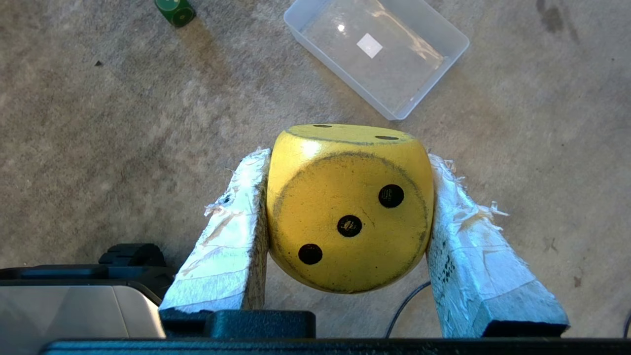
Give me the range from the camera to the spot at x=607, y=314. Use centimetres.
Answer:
58.4 centimetres
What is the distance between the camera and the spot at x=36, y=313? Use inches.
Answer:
13.7 inches
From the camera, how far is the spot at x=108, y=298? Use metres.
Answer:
0.345 metres
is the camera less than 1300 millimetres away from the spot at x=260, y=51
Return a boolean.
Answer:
true
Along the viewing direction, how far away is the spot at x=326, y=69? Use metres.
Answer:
0.595 metres
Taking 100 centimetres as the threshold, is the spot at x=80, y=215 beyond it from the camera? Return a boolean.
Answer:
false
